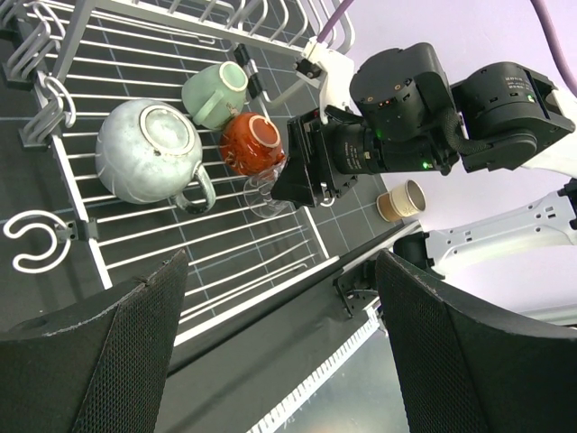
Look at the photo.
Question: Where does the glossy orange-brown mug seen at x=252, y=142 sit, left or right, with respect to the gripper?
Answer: left

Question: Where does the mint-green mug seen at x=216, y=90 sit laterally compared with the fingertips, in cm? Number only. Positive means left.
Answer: 8.5

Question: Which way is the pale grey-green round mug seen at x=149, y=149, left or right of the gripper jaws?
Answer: left

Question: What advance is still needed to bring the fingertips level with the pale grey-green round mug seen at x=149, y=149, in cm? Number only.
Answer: 16.6

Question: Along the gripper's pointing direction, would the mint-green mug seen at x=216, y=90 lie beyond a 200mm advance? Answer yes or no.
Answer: Yes.

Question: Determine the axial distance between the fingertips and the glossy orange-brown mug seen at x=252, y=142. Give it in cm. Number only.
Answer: 27.8

